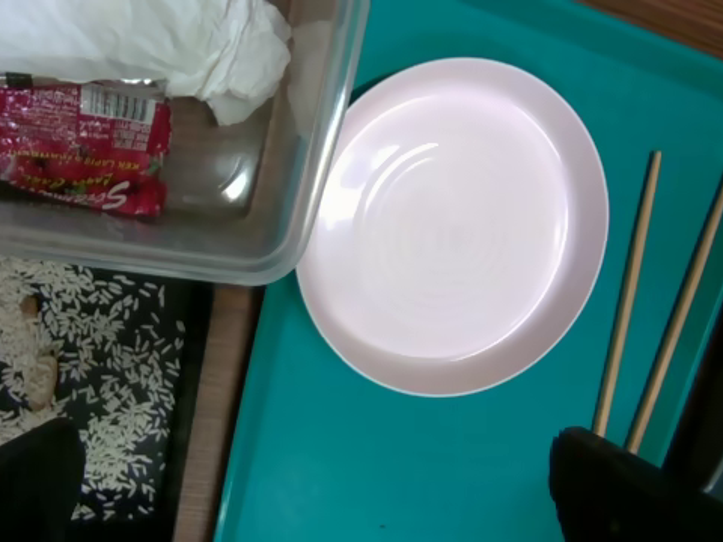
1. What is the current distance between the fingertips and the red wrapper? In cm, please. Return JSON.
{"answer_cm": 19.8}
